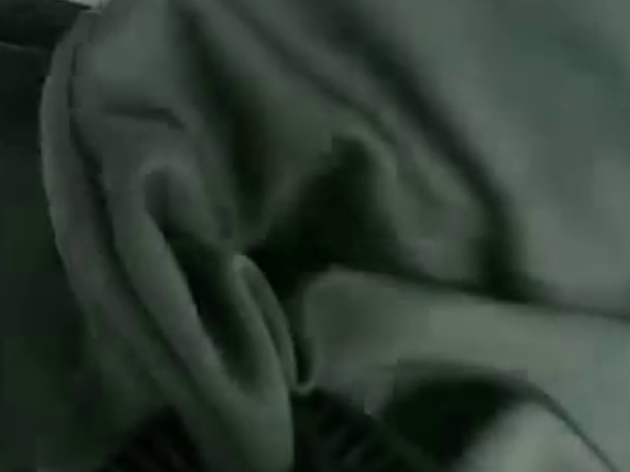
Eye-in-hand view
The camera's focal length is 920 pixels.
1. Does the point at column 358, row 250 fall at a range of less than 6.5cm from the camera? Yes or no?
No
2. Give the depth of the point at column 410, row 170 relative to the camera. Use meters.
About 0.148m
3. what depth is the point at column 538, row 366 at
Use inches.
About 6.1in
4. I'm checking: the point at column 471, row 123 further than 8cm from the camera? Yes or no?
Yes
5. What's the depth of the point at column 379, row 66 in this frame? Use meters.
About 0.146m
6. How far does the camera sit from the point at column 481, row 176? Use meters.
About 0.149m
